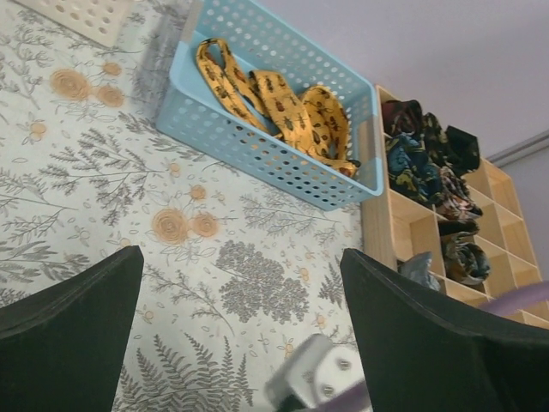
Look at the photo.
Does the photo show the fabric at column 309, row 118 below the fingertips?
Nope.

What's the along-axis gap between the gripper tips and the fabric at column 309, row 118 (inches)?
13.9 inches.

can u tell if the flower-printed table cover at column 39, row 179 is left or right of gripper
Left.

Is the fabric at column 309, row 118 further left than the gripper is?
Nope.

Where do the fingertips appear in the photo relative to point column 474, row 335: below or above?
Above.

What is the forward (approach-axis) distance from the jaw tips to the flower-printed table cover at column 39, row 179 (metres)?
0.153 metres.

